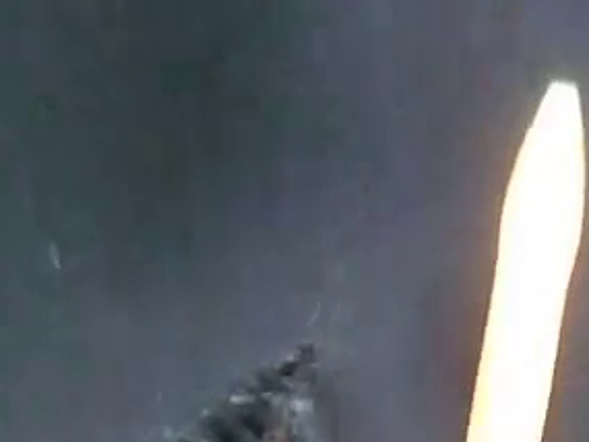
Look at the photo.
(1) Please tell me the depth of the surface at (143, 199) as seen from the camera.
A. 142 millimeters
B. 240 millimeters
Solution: A
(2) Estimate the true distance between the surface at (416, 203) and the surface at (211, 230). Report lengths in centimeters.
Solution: 3.1 centimeters.
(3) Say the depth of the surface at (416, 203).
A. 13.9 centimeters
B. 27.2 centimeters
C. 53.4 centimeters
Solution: A
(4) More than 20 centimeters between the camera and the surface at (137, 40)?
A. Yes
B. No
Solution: B
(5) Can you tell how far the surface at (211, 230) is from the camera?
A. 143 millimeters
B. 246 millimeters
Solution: A
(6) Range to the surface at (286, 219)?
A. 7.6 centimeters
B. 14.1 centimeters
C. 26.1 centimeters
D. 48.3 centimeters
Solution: B
